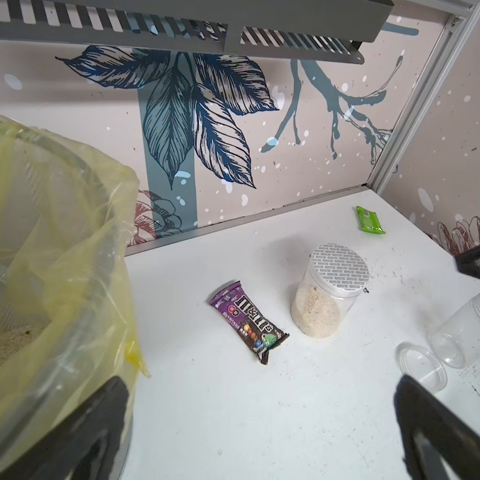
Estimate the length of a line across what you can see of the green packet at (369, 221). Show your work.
Physical span ≈ 7.8 cm
Edges: (361, 206), (375, 233)
Span in the image = √((375 - 361)² + (233 - 206)²) = 30 px
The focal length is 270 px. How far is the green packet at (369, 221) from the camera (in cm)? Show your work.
Distance = focal length × physical span / span in the image = 270 × 7.8 / 30 = 70.2 cm
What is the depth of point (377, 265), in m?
0.575
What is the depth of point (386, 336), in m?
0.461
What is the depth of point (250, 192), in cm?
60.7
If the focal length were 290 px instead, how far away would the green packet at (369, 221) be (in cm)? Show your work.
Distance = focal length × physical span / span in the image = 290 × 7.8 / 30 = 75.4 cm
